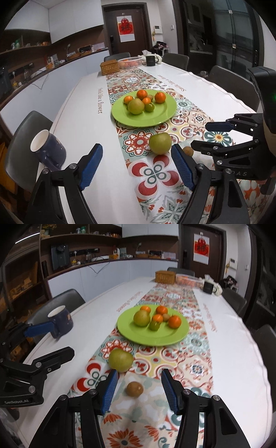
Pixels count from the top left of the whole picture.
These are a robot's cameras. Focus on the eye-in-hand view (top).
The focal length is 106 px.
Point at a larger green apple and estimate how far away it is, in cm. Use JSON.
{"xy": [136, 106], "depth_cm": 31.1}
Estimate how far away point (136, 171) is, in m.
0.199
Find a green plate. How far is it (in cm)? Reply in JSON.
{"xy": [155, 119], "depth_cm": 29.5}
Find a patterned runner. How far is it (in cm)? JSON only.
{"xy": [150, 174], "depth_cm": 19.0}
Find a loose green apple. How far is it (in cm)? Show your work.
Location: (160, 143)
Edges: (148, 146), (171, 141)
Size in the image = √((171 − 148)² + (146 − 141)²) = 24 px
Actual size ≈ 4.8 cm
Depth = focal length × actual size / size in the image = 106 × 4.8 / 24 = 21.2 cm
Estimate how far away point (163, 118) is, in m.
0.286
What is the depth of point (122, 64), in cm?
89.2
